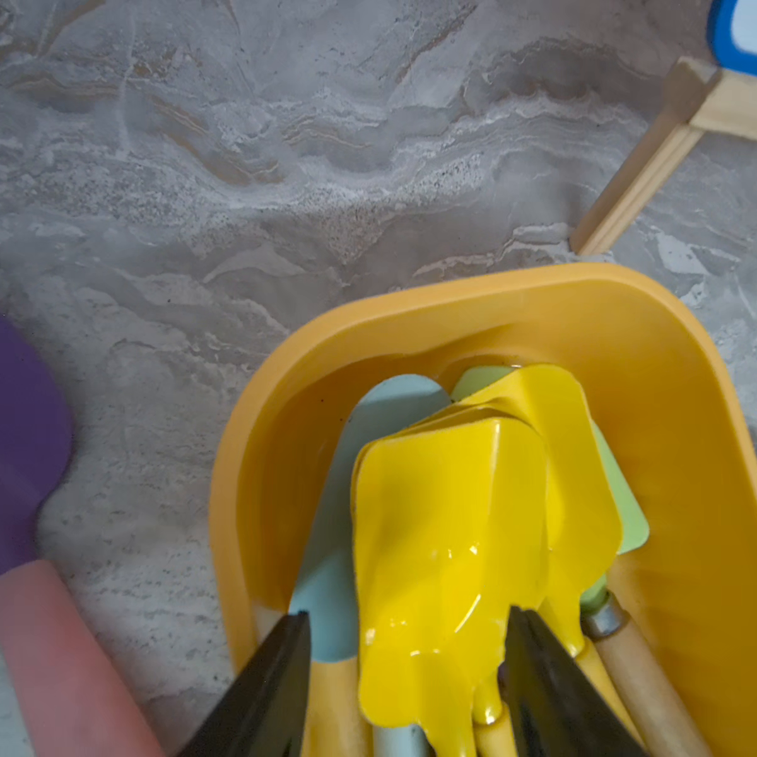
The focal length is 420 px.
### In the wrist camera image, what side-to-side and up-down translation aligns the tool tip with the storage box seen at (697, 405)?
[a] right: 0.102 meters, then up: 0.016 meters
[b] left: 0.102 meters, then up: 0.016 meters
a

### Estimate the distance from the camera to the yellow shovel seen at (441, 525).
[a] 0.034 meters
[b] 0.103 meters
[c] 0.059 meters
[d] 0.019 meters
b

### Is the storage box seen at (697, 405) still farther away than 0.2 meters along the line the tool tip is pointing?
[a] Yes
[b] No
b

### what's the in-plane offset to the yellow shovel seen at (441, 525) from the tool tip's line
right: 0.008 meters, then up: 0.014 meters

